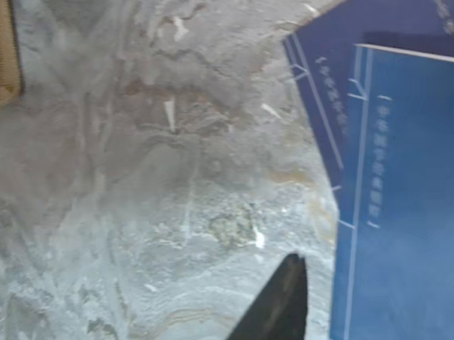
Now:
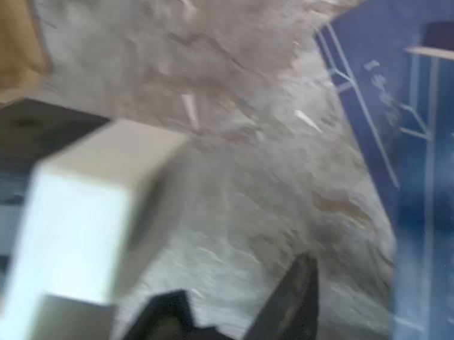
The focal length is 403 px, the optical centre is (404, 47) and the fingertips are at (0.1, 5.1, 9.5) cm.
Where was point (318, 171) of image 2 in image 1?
[276, 149]
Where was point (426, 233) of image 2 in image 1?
[359, 162]
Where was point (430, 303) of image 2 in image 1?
[354, 217]
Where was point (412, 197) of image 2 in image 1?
[352, 139]
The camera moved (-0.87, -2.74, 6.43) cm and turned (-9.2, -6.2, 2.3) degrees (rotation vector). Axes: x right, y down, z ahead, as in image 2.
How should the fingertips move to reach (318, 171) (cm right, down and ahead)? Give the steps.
Match in image 1: (276, 149)
Lens distortion: small
Without the rotation = (276, 149) rotated by (9.2, 6.2, -2.3) degrees = (328, 84)
Disparity in y = 84 - 171 = -87 px
Pixels from centre = 84 - 47 = 37 px
Depth = (focal length · move down - pixels from centre · move ahead) / disparity = (403 · (-2.74) - 37 · 6.43) / (-87) = (-1104.22 - 237.91) / (-87) = -1342.13 / (-87) = 15.4 cm
Right of the camera ≈ -3.3 cm
Down from the camera ≈ 4.4 cm
Offset = (right, down, depth) - fingertips = (-3.3, 4.4, 15.4) - (0.1, 5.1, 9.5) = (-3.4, -0.7, 5.9) cm
If I closed now, would that point be between the fingertips? no
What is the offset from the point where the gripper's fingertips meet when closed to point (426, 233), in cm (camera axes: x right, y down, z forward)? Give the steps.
Match in image 1: (359, 162)
Lens distortion: small
Without the rotation = (359, 162) rotated by (9.2, 6.2, -2.3) degrees = (407, 95)
Disparity in y = 95 - 233 = -138 px
Pixels from centre = 95 - 47 = 48 px
Depth = (focal length · move down - pixels from centre · move ahead) / disparity = (403 · (-2.74) - 48 · 6.43) / (-138) = (-1104.22 - 308.64) / (-138) = -1412.86 / (-138) = 10.2 cm
Right of the camera ≈ 0.6 cm
Down from the camera ≈ 4.4 cm
Offset = (right, down, depth) - fingertips = (0.6, 4.4, 10.2) - (0.1, 5.1, 9.5) = (0.5, -0.7, 0.7) cm
If I closed now, would that point be between the fingertips? maybe
